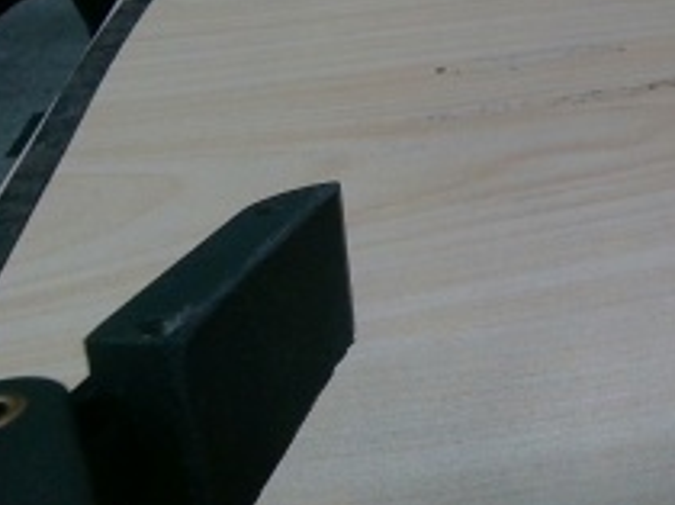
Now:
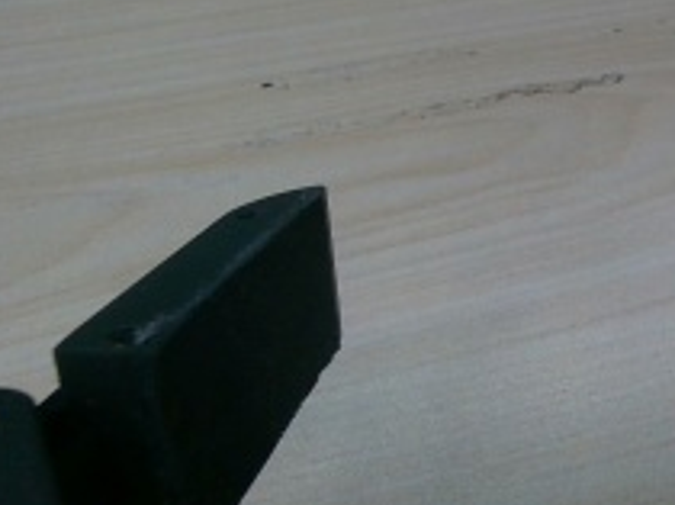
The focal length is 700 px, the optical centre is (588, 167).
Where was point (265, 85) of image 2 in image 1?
[438, 70]
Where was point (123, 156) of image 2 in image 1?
[324, 124]
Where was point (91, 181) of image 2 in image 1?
[300, 143]
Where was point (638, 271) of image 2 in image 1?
out of view
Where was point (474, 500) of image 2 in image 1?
[662, 416]
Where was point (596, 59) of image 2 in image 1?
out of view
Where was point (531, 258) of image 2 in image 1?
out of view
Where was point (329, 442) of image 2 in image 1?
[530, 362]
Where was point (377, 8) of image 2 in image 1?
[531, 8]
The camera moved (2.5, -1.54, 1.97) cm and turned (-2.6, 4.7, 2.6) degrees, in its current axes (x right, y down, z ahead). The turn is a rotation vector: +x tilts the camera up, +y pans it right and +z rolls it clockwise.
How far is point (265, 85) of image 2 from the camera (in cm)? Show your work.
Same point in image 1: (438, 70)
Lens distortion: small
Corrected for the turn = (438, 70) rotated by (2.6, -4.7, -2.6) degrees = (370, 43)
Shift in x = 370 - 265 = 105 px
Pixels from centre = 370 - 588 = -218 px
Depth = (focal length × move right - pixels from centre × move ahead) / shift = (700 × 2.5 - (-218) × 1.97) / 105 = (1750 - (-429.46)) / 105 = 2179.46 / 105 = 20.8 cm
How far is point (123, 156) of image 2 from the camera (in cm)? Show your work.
Same point in image 1: (324, 124)
Lens distortion: small
Corrected for the turn = (324, 124) rotated by (2.6, -4.7, -2.6) degrees = (253, 104)
Shift in x = 253 - 123 = 130 px
Pixels from centre = 253 - 588 = -335 px
Depth = (focal length × move right - pixels from centre × move ahead) / shift = (700 × 2.5 - (-335) × 1.97) / 130 = (1750 - (-659.95)) / 130 = 2409.95 / 130 = 18.5 cm
